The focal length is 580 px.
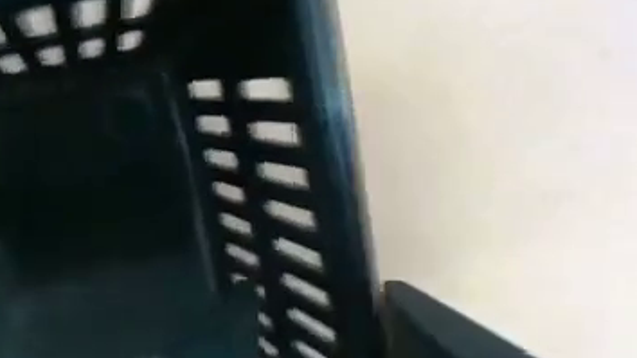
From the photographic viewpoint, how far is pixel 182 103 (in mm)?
130

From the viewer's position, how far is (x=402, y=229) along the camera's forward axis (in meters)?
0.175

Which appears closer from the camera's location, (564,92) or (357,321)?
(357,321)

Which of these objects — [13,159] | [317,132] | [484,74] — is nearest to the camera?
[317,132]

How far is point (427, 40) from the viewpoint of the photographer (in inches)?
6.51

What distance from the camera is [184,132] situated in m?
0.134

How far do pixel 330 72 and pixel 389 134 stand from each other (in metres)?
0.086

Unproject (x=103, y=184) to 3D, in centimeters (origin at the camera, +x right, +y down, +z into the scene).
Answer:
(-4.9, 0.1, 12.9)

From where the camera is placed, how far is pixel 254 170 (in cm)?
11.1

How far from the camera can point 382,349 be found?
97mm

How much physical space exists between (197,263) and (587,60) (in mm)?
137

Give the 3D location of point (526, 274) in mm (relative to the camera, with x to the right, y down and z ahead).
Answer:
(69, 32, 199)

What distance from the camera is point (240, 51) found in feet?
0.324

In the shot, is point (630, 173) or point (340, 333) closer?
point (340, 333)

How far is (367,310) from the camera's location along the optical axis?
94 millimetres

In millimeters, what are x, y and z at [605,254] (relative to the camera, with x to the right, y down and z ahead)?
(101, 27, 213)

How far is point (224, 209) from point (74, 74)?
0.043 metres

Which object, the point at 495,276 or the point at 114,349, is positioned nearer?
the point at 114,349

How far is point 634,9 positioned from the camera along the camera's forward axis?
7.68 inches

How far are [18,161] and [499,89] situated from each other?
133 millimetres

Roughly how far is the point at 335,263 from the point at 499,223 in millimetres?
110

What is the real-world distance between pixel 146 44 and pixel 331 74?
5.2 cm

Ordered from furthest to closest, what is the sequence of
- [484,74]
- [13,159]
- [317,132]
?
[484,74] → [13,159] → [317,132]
